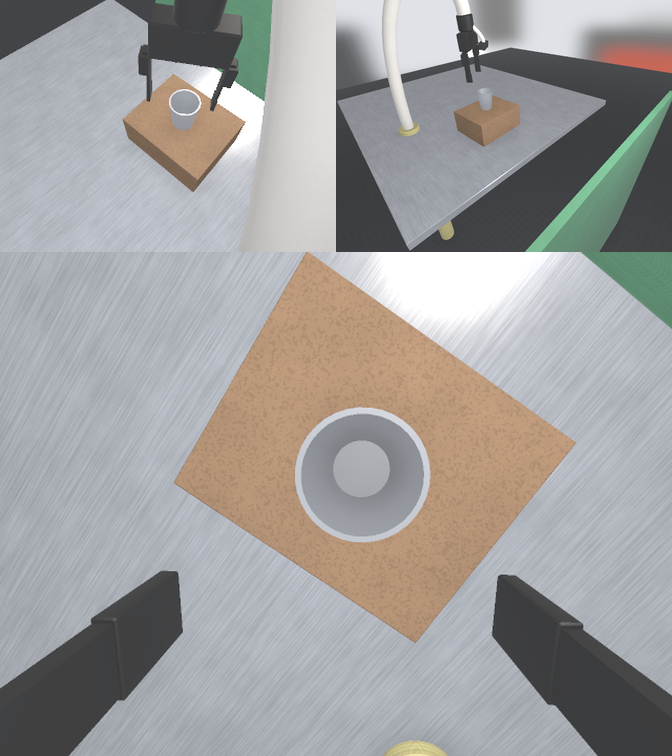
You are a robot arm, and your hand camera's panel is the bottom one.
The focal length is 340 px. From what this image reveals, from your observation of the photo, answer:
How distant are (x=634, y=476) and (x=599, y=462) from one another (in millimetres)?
37

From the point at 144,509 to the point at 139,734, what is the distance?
282 mm

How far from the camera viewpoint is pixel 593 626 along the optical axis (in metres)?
0.349

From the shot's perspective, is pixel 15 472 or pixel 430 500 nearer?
pixel 430 500

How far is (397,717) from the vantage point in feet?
1.252

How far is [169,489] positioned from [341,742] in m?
0.352

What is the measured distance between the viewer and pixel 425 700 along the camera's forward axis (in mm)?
376

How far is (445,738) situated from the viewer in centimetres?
38.1

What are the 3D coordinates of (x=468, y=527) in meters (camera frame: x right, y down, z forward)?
(0.096, 0.017, 0.243)

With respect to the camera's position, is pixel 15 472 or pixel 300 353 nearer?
pixel 300 353

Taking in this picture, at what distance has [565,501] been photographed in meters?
0.332

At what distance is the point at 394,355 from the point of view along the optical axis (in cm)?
22.9

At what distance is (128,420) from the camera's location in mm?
351

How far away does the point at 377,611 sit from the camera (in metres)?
0.258

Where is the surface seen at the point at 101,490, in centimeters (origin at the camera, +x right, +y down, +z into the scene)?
(-25.2, -1.5, 36.5)

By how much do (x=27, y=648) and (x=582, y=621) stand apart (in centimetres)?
63.1

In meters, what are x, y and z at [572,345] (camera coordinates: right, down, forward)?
(0.219, -0.147, 0.310)

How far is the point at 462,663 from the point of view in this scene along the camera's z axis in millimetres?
366

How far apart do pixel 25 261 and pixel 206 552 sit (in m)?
0.333

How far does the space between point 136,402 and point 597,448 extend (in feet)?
1.508
